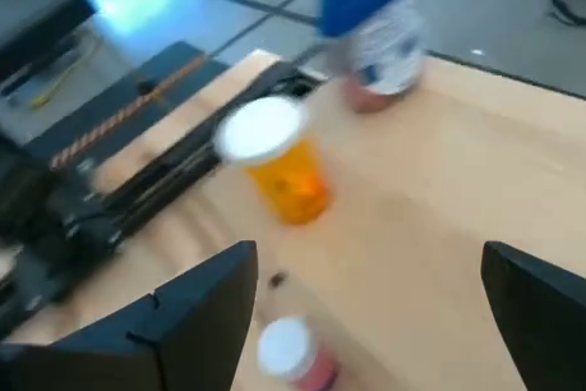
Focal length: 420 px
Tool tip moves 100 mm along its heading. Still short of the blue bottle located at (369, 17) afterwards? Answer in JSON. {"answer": true}
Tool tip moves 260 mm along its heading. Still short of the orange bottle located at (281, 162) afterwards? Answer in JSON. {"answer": false}
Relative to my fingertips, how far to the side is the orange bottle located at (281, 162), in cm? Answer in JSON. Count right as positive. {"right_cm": -4.0}
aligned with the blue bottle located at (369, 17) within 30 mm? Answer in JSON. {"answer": false}
